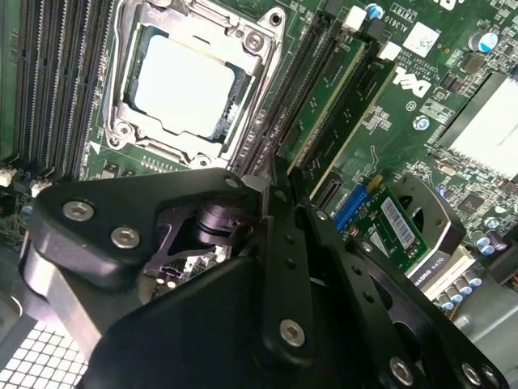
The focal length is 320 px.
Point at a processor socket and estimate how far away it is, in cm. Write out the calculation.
Position in the image: (189, 85)
Opposite edges: (112, 70), (265, 92)
Size in the image = sqrt((265 - 112)^2 + (92 - 70)^2) = 155 px
Physical size: about 7.8 cm
Distance from the camera = focal length * physical size / size in the image = 320 * 7.8 / 155 = 16.1 cm
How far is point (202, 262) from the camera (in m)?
0.23
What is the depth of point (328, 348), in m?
0.07
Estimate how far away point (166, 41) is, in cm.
14.8
